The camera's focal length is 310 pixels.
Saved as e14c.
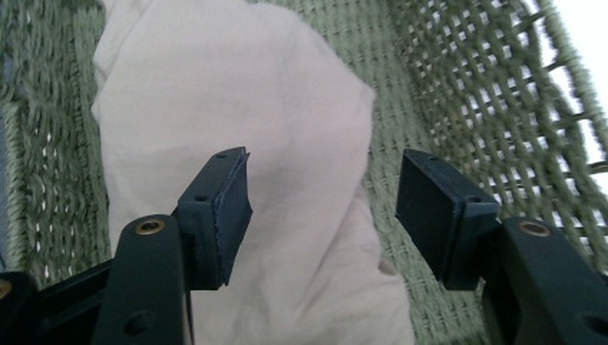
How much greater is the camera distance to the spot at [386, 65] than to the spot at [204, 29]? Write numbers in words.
ten centimetres
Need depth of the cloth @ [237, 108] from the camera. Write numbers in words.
fifteen centimetres
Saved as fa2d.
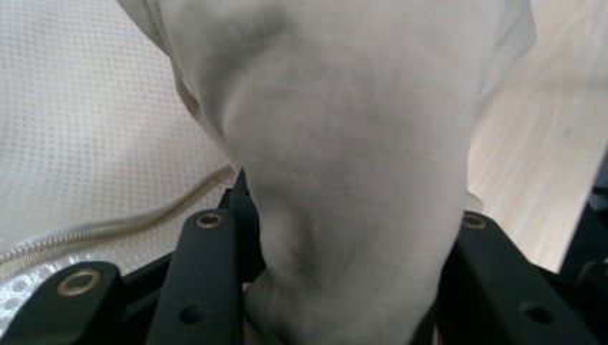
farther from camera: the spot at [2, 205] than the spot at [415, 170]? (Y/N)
Y
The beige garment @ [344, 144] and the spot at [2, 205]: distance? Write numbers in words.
eighteen centimetres
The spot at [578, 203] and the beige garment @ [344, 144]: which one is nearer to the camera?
the beige garment @ [344, 144]
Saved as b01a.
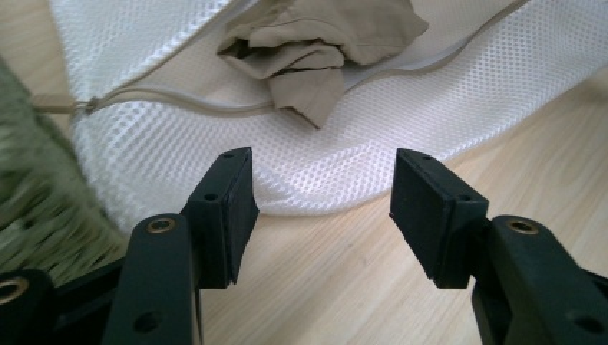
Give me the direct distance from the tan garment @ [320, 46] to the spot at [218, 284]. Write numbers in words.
fourteen centimetres
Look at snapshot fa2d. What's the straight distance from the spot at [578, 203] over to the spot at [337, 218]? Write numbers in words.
twenty-five centimetres
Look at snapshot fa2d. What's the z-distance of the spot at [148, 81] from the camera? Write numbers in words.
eighteen centimetres
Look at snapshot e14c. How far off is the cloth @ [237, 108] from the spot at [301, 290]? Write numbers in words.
ten centimetres
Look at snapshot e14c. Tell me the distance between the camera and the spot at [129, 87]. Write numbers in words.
fourteen centimetres
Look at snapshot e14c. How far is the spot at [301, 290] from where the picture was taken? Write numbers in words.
sixteen centimetres
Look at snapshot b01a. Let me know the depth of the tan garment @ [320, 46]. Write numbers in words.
seventeen centimetres
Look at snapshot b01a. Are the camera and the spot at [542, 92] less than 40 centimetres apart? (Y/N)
Y
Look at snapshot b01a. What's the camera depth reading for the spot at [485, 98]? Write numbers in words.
twenty-three centimetres
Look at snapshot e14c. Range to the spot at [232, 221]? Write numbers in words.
nine centimetres
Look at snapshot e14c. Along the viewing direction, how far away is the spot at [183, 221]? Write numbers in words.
eight centimetres
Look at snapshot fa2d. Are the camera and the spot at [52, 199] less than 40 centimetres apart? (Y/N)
Y
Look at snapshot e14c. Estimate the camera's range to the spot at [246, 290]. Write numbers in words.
fourteen centimetres
